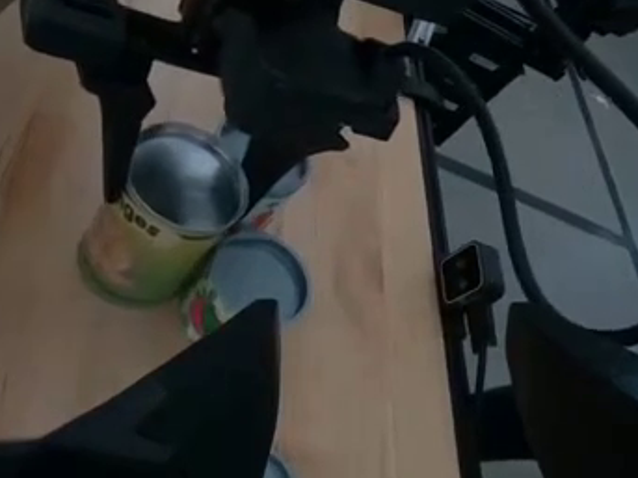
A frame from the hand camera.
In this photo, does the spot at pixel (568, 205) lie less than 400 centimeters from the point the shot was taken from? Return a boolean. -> True
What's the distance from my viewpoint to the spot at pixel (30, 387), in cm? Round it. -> 32 centimeters.
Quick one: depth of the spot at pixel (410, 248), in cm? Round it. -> 52 centimeters.
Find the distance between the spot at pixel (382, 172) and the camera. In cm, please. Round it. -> 56 centimeters.
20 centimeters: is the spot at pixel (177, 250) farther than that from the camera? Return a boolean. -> True
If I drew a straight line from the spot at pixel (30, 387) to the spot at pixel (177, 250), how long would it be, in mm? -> 106 millimeters.
